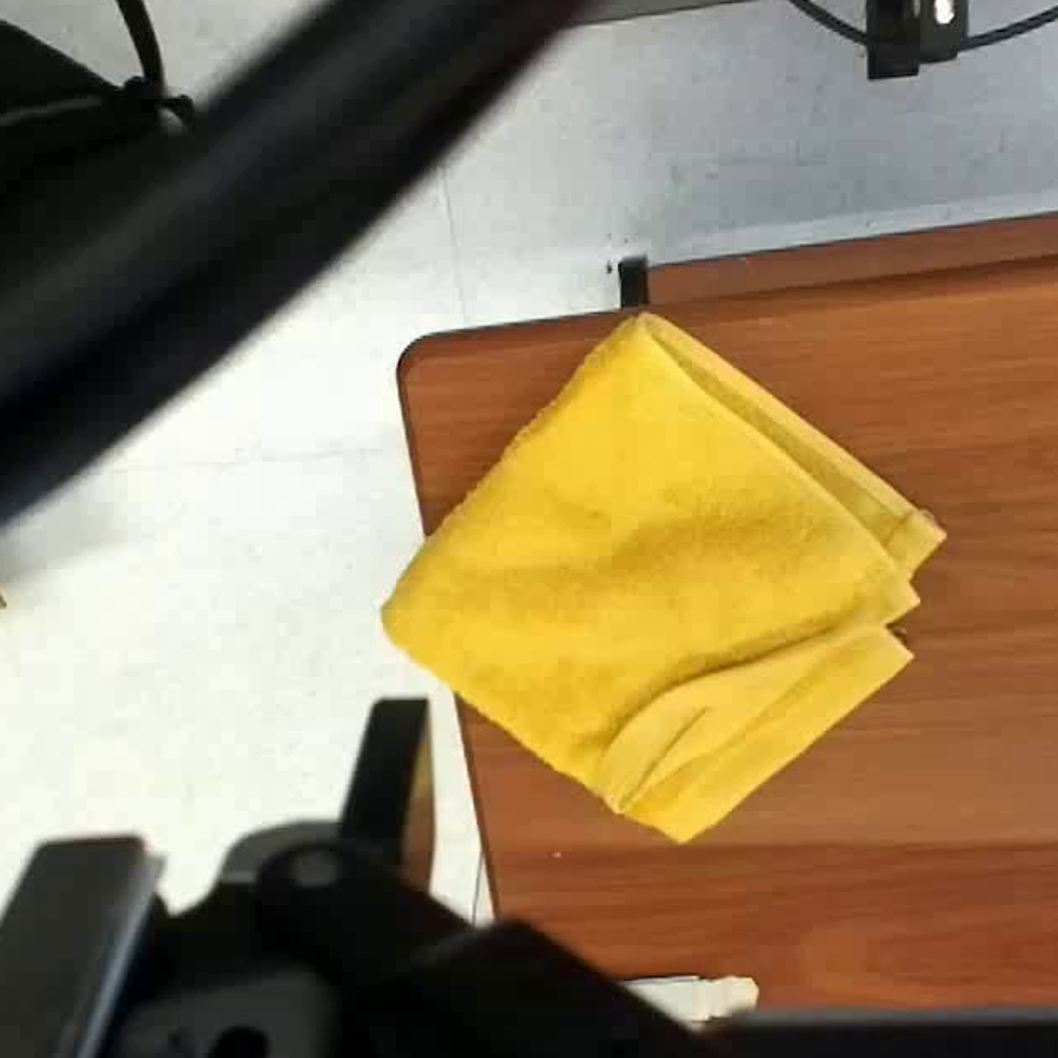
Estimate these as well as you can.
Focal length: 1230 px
Test: the yellow towel width greater than 0.3 meters? (yes/no) Answer: No
